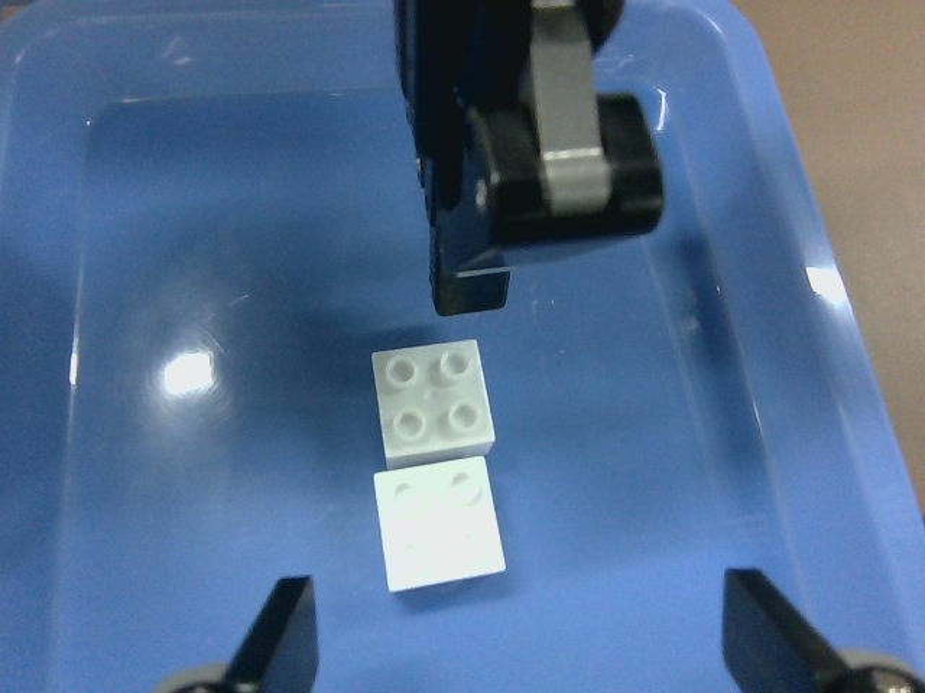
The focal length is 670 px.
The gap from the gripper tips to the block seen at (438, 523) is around 3.3 centimeters.
